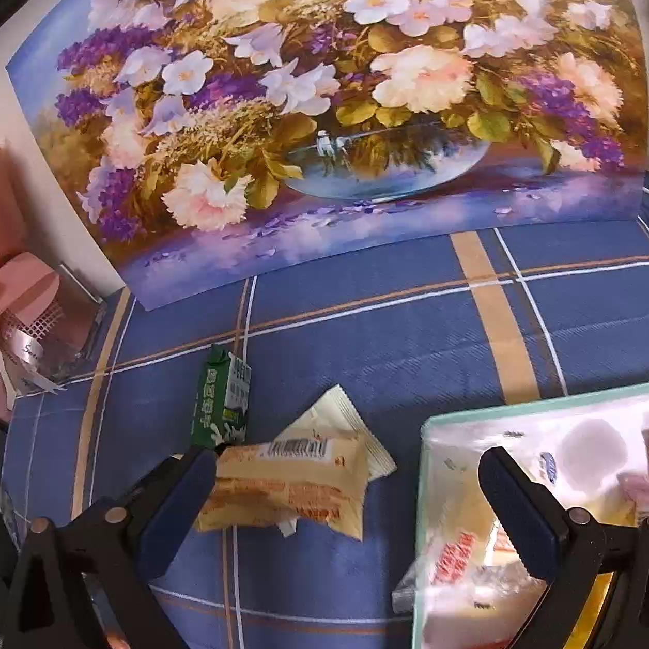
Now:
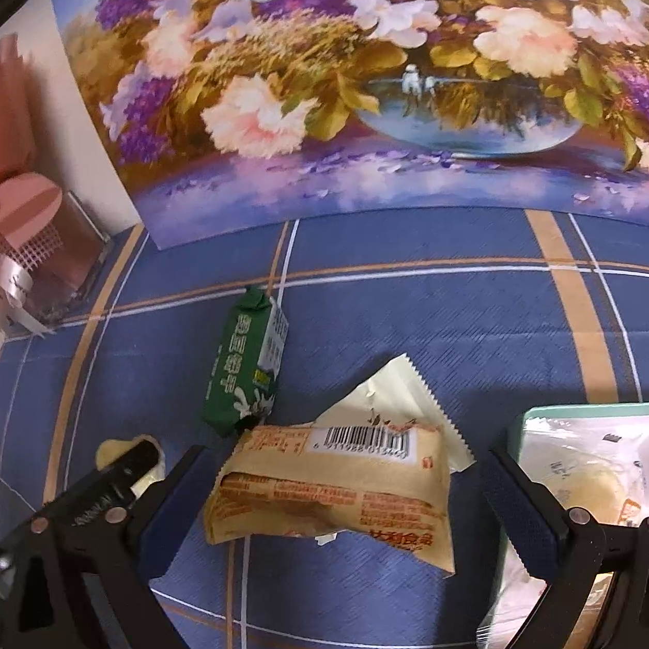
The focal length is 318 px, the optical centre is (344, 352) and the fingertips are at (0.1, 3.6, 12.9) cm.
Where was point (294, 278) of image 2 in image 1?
[254, 329]
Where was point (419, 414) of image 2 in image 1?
[350, 429]
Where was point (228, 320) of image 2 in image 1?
[201, 372]
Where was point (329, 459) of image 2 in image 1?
[270, 463]
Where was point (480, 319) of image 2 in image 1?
[403, 345]
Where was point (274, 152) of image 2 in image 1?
[225, 224]
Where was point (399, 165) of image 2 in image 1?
[329, 219]
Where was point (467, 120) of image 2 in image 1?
[379, 168]
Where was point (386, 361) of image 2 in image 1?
[324, 391]
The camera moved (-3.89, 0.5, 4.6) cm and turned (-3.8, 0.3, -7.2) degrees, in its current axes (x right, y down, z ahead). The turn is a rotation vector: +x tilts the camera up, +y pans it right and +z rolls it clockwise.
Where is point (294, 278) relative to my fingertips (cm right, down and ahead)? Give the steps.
In image 1: (254, 329)
Lens distortion: small
Without the rotation = (254, 329) rotated by (3.8, -0.3, 7.2) degrees = (256, 296)
Shift in x = 256 - 294 = -38 px
Pixels from centre = 256 - 344 = -88 px
Depth = (focal length * move right - pixels from centre * move ahead) / shift = (318 * (-3.89) - (-88) * 4.6) / (-38) = (-1237.02 - (-404.8)) / (-38) = -832.22 / (-38) = 21.9 cm
Right of the camera ≈ -3.5 cm
Down from the camera ≈ -5.3 cm
Offset = (right, down, depth) - fingertips = (-3.5, -5.3, 21.9) - (0.1, 3.6, 12.9) = (-3.6, -8.9, 9.0) cm
Would the fingertips close on that exact spot? no
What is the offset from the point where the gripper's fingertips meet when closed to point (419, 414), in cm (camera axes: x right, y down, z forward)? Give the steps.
In image 1: (350, 429)
Lens distortion: small
Without the rotation = (350, 429) rotated by (3.8, -0.3, 7.2) degrees = (340, 407)
Shift in x = 340 - 419 = -79 px
Pixels from centre = 340 - 344 = -4 px
Depth = (focal length * move right - pixels from centre * move ahead) / shift = (318 * (-3.89) - (-4) * 4.6) / (-79) = (-1237.02 - (-18.4)) / (-79) = -1218.62 / (-79) = 15.4 cm
Right of the camera ≈ 3.8 cm
Down from the camera ≈ 3.1 cm
Offset = (right, down, depth) - fingertips = (3.8, 3.1, 15.4) - (0.1, 3.6, 12.9) = (3.7, -0.5, 2.5) cm
Would the fingertips close on that exact spot? no
